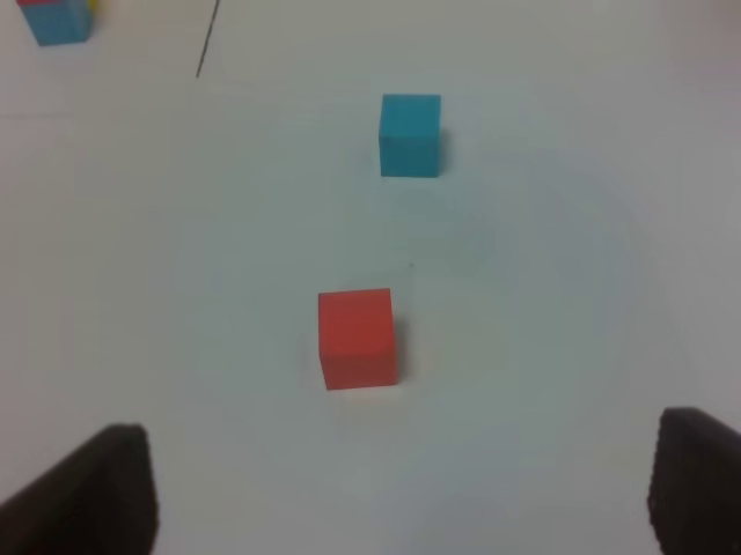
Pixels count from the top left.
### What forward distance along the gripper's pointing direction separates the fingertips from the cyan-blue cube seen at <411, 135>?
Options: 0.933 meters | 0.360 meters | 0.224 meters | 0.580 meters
0.360 meters

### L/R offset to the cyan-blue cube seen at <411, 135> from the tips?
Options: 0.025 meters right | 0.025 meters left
0.025 meters right

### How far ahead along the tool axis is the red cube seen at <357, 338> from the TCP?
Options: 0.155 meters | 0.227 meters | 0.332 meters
0.227 meters

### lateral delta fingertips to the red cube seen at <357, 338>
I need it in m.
0.010 meters left.

